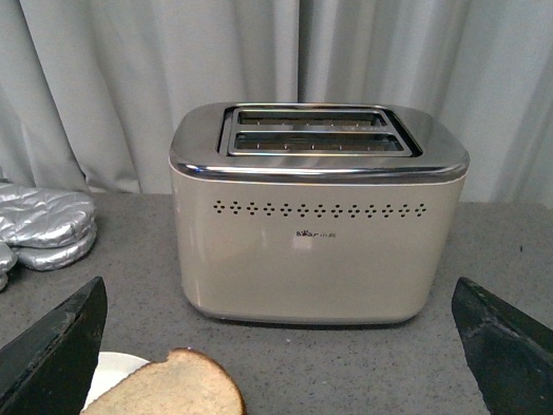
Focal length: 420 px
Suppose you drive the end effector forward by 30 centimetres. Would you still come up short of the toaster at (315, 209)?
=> no
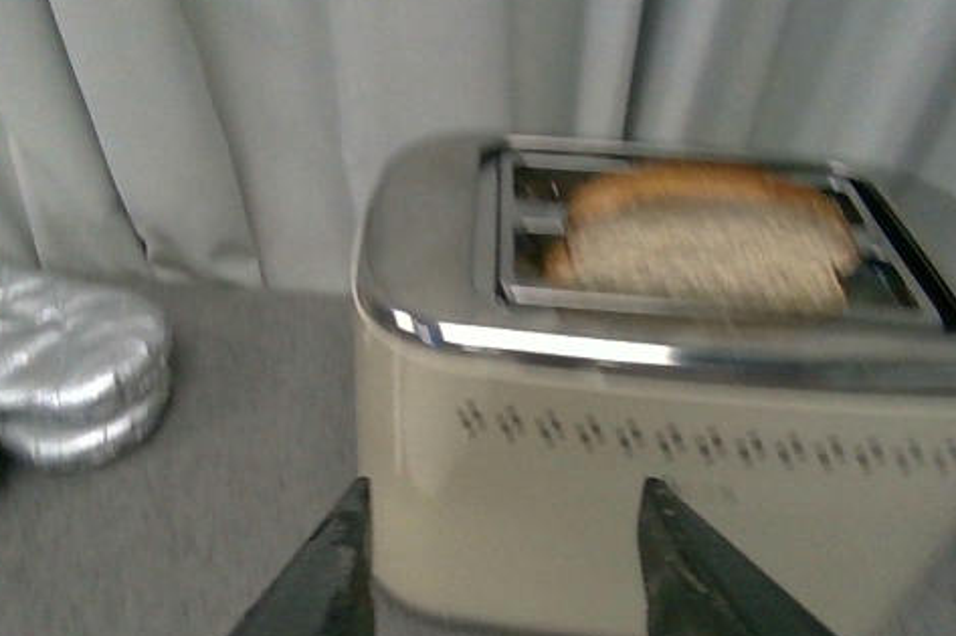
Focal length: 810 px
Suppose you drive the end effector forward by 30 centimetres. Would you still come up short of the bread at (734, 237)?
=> no
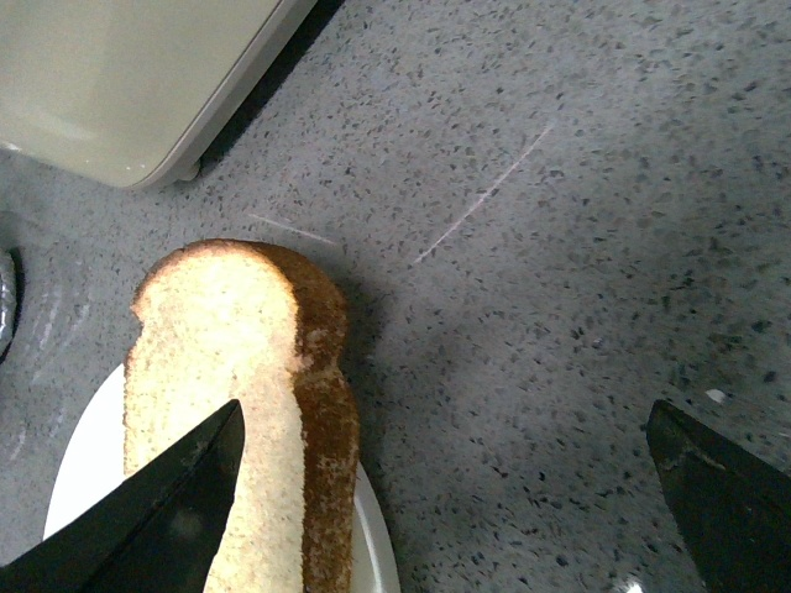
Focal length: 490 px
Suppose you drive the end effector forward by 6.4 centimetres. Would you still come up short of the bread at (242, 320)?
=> no
